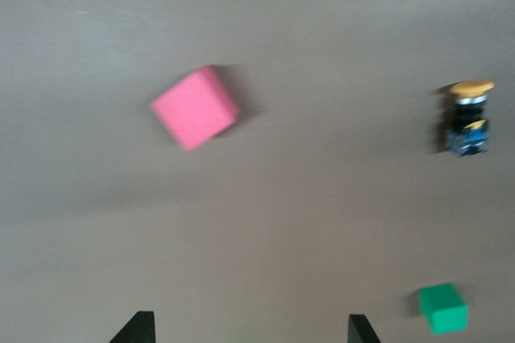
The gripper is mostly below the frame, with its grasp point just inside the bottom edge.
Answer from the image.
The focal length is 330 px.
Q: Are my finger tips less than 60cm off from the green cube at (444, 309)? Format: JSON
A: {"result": true}
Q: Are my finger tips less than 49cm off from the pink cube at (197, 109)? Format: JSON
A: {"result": true}
